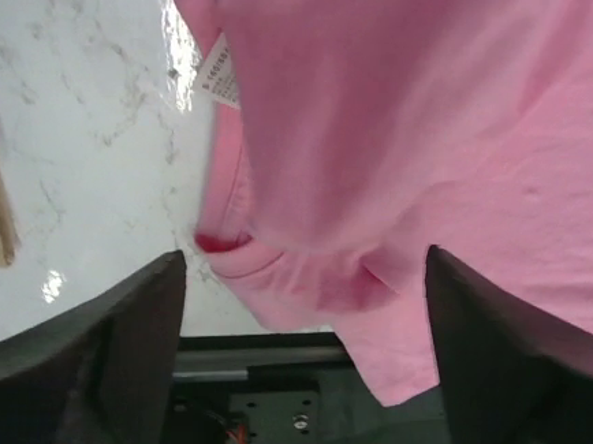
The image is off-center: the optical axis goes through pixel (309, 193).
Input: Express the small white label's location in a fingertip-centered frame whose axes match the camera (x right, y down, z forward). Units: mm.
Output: (-42, -71, 98)
